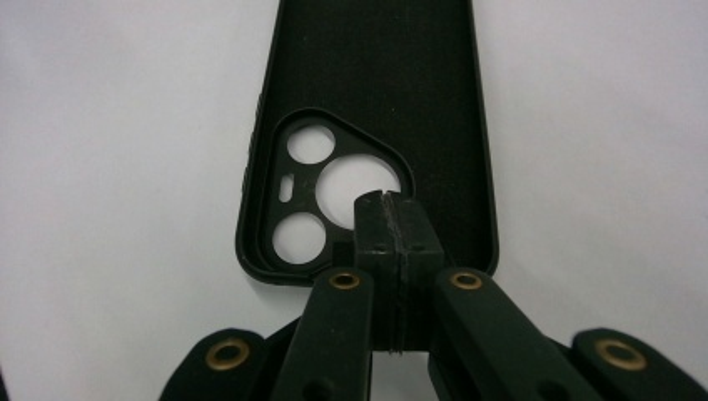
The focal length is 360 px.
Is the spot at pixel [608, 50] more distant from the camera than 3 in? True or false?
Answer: True
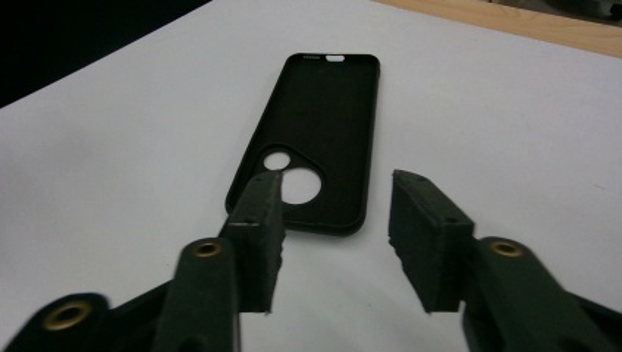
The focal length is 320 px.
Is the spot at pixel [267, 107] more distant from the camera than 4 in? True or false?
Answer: True
